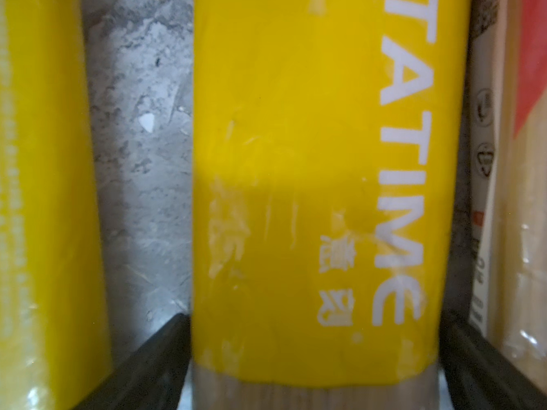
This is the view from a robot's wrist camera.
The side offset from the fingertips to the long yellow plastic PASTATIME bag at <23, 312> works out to 0.074 meters left.
